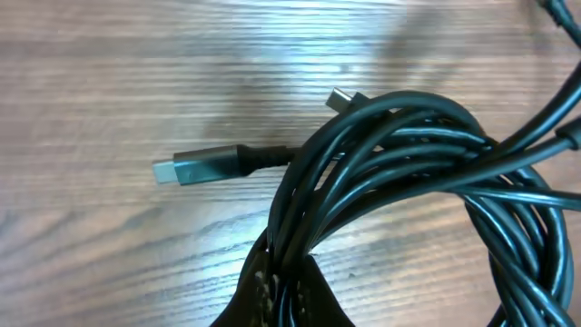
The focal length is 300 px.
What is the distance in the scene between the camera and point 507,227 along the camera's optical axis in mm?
92

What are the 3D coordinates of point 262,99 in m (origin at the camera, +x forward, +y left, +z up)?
(0.161, 0.016, 0.035)

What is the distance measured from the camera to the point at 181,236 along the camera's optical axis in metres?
0.176

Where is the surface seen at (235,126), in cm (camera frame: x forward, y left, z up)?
(16.3, 3.1, 2.1)

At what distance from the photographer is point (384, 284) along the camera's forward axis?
0.646 ft

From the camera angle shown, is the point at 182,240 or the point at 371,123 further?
the point at 182,240

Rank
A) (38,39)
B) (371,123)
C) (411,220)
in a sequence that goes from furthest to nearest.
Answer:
1. (411,220)
2. (38,39)
3. (371,123)

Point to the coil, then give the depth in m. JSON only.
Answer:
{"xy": [408, 154], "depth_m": 0.088}

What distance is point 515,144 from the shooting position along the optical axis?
8.4 centimetres

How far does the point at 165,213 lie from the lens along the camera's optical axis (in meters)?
0.172

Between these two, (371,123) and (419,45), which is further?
(419,45)

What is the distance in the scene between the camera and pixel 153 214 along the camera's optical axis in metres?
0.172

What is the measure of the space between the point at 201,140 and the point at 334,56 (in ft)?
0.282

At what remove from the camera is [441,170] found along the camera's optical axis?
8.9 cm

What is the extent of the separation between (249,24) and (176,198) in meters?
0.104

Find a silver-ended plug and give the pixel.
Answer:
(181,168)

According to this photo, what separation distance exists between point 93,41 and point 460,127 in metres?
0.169

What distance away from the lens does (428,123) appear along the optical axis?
0.290 ft

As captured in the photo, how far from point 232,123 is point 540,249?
14.1cm
